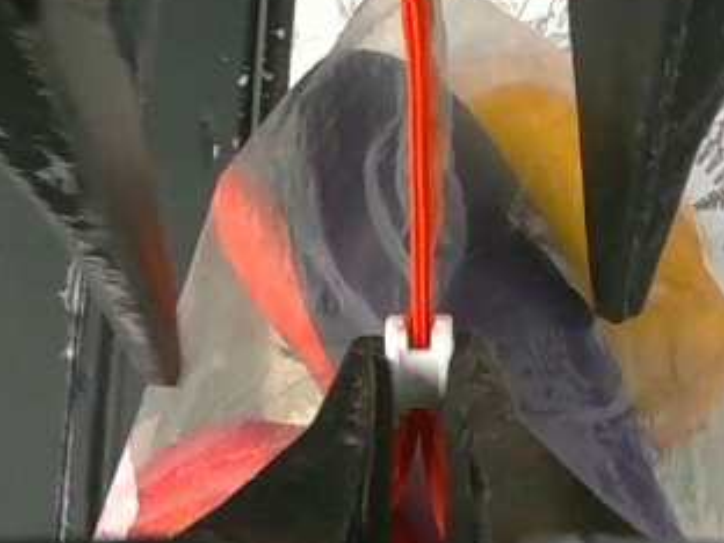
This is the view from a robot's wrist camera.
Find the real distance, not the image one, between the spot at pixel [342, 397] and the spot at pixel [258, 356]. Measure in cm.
6.5
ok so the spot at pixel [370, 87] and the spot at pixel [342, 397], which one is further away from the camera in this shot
spot at pixel [370, 87]
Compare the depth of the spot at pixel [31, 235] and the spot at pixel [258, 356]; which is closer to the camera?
spot at pixel [258, 356]
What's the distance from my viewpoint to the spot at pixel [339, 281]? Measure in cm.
16.6
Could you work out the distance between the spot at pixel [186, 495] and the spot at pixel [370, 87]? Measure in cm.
7.5
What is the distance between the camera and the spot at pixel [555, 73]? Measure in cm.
20.7
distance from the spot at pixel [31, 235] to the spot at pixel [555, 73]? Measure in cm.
27.1
